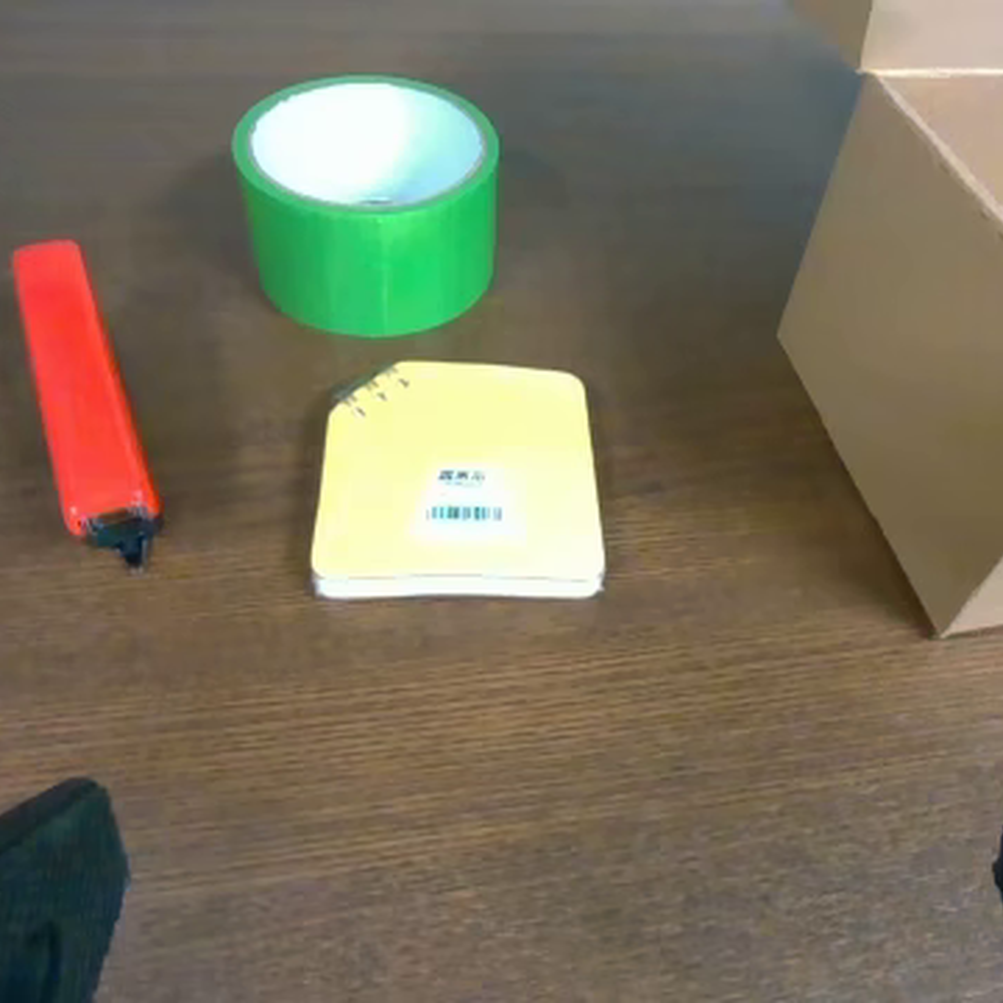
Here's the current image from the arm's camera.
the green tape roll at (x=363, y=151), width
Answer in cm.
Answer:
Approximately 8cm.
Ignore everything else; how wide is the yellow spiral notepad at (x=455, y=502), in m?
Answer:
Maybe 0.08m.
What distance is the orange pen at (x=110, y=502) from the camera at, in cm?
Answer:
Roughly 23cm.
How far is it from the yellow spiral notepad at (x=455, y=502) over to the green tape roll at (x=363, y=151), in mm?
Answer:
Close to 162mm.
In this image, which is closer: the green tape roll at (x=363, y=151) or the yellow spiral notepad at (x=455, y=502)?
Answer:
The yellow spiral notepad.
